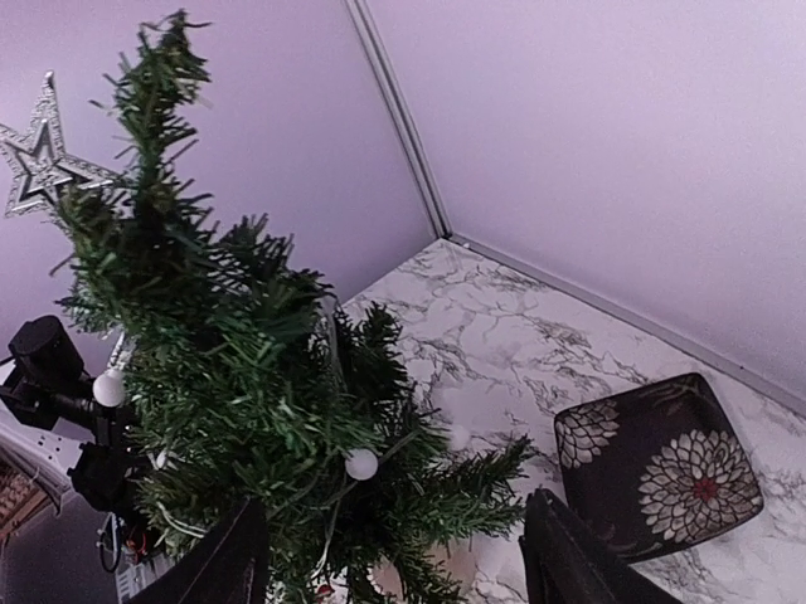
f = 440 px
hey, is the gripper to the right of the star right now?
Yes
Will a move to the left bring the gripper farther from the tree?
No
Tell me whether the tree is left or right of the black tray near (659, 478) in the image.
left
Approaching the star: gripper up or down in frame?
up
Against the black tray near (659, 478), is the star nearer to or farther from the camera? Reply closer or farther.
closer
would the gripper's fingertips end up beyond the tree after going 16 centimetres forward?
Yes
